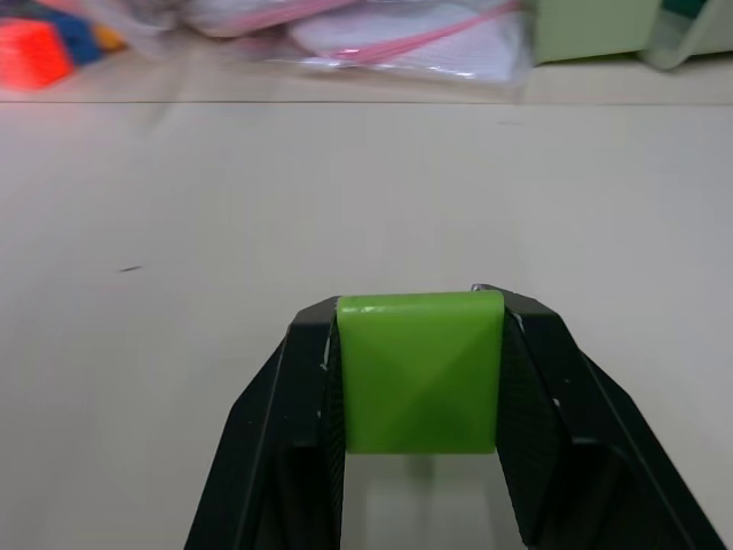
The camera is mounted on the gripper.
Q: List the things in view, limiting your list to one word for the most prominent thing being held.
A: Block
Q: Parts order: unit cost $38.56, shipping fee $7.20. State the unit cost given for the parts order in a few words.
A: $38.56 per unit
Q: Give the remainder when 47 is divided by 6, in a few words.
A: The remainder is 5
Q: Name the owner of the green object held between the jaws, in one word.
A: Unknown
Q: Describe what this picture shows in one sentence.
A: Two black gripper jaws hold a bright green block above a pale surface, with clear plastic bags and some colourful objects blurred along the far edge.
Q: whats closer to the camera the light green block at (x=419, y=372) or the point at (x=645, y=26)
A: The light green block at (x=419, y=372).
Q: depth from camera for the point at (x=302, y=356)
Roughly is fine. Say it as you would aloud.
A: Three inches.
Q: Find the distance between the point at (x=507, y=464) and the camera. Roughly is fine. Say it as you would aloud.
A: Three inches.
